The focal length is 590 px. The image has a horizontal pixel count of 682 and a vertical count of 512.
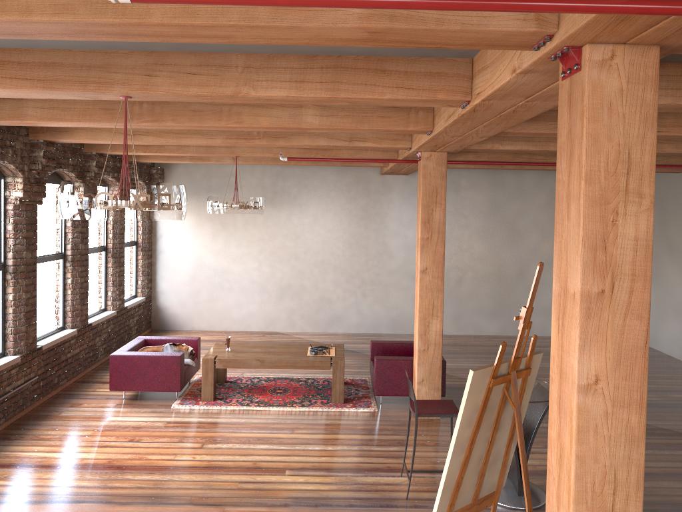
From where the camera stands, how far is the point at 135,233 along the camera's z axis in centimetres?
1095

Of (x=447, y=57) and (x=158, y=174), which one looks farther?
(x=158, y=174)

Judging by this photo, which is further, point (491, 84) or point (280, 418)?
point (280, 418)

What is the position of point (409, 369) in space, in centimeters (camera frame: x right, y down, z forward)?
(83, 170, 715)

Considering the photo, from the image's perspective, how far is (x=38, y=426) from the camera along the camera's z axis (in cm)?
638

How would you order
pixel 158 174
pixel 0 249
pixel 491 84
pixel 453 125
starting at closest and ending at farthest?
pixel 491 84 < pixel 453 125 < pixel 0 249 < pixel 158 174

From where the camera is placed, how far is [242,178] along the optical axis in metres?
11.4

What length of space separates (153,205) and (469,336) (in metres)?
8.85

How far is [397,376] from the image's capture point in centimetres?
715

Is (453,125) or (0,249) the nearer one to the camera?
(453,125)

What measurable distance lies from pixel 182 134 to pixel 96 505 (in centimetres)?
382

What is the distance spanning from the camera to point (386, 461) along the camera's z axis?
18.6ft

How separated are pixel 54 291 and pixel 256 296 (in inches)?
167

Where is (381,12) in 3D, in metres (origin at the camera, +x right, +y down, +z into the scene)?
(0.16, -0.85, 2.31)

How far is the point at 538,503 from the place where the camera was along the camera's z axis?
15.9 ft

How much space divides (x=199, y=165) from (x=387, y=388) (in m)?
6.19

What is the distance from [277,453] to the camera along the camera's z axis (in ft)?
19.0

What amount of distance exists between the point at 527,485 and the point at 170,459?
3605 millimetres

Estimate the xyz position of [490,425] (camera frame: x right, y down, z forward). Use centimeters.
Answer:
(87, 115, 345)

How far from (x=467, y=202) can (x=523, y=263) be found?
162 centimetres

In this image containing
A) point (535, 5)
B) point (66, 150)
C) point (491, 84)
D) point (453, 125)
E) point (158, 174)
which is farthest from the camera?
point (158, 174)

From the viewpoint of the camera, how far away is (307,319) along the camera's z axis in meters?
11.5

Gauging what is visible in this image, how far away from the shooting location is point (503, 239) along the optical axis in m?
11.5
